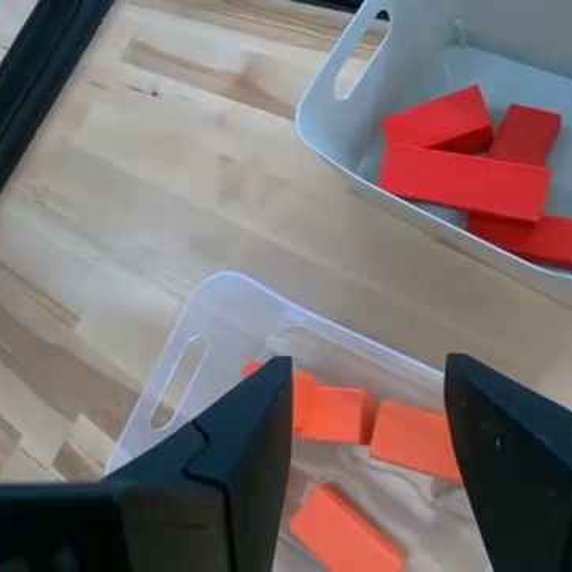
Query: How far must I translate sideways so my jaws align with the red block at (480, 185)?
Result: Right by 7.4 cm
